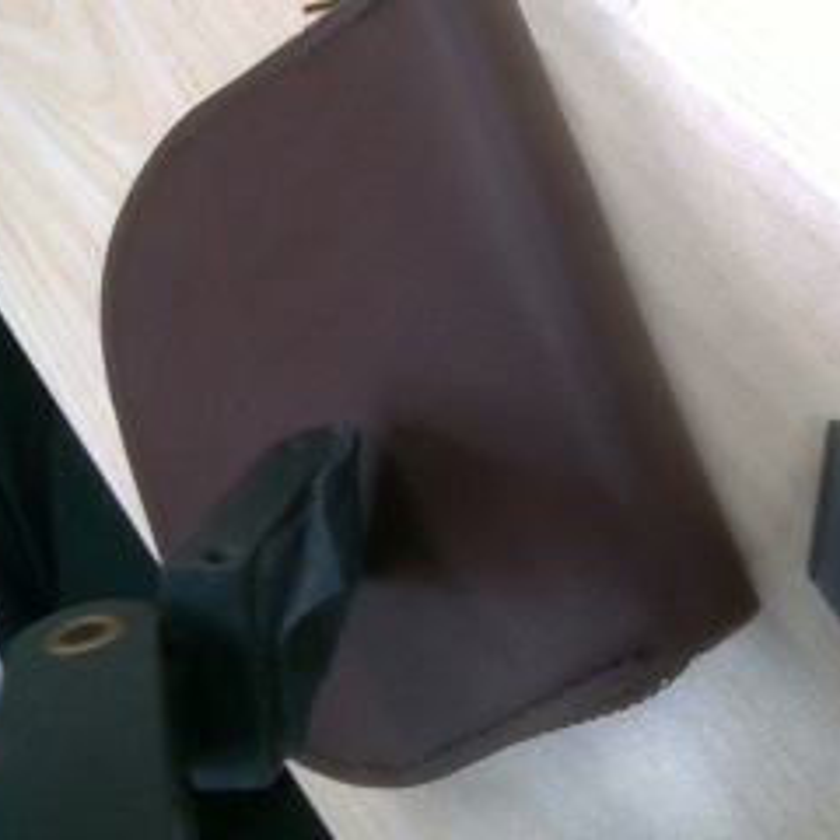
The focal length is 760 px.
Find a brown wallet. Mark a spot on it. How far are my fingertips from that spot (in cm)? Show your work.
Where the fingertips would meet: pixel (580, 464), depth: about 11.2 cm
Brown wallet: pixel (365, 274), depth: about 13.5 cm
Ahead = object depth - fingertip depth = 13.5 - 11.2 = 2.3 cm
Right of the fingertips: about -3.6 cm
Down from the fingertips: about -3.2 cm
Total distance = sqrt(ahead^2 + right^2 + down^2) = sqrt(2.3^2 + (-3.6)^2 + (-3.2)^2) = 5.3 cm
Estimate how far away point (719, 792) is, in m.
0.127
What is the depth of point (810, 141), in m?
0.114
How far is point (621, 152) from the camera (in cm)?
12.6
